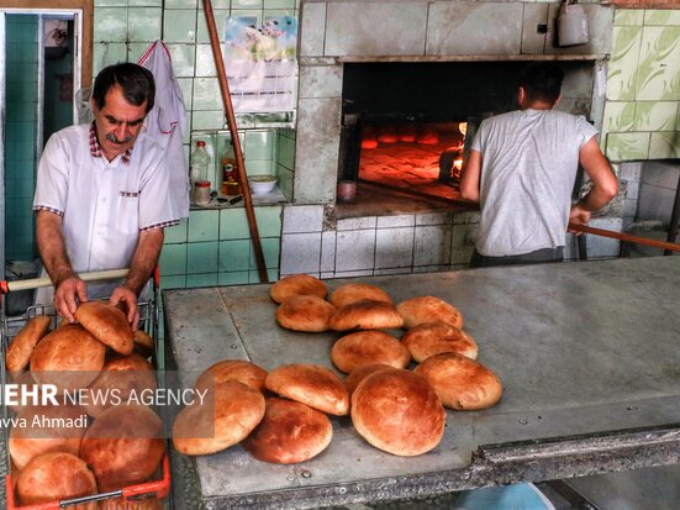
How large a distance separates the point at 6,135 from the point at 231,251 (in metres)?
2.20

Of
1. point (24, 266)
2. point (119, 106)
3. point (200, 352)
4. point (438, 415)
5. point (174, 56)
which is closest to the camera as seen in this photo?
point (438, 415)

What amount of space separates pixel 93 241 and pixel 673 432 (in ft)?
7.44

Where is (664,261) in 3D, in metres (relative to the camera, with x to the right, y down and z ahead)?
(1.39, 0.03, 3.62)

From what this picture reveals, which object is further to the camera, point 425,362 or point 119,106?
point 119,106

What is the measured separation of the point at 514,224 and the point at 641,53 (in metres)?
1.99

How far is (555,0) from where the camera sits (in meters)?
5.10

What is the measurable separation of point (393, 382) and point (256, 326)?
2.37 ft

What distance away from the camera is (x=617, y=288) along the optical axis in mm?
3235

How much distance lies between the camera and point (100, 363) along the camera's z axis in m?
2.33

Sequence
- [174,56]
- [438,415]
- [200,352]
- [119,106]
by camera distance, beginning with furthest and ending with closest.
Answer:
1. [174,56]
2. [119,106]
3. [200,352]
4. [438,415]

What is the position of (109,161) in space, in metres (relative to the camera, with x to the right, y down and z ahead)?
(-0.90, -0.37, 3.27)

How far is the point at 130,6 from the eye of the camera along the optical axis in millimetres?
4342

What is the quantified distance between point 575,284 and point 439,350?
1021 millimetres

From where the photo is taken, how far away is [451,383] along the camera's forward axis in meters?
2.25

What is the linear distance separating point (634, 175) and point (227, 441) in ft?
16.0

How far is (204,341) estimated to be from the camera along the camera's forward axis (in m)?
2.57

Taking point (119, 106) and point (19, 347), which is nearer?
point (19, 347)

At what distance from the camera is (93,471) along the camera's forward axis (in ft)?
6.72

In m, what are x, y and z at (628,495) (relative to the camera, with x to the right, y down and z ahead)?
(0.95, 0.79, 2.79)

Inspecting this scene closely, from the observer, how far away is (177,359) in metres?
2.45

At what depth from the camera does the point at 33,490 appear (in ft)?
6.42
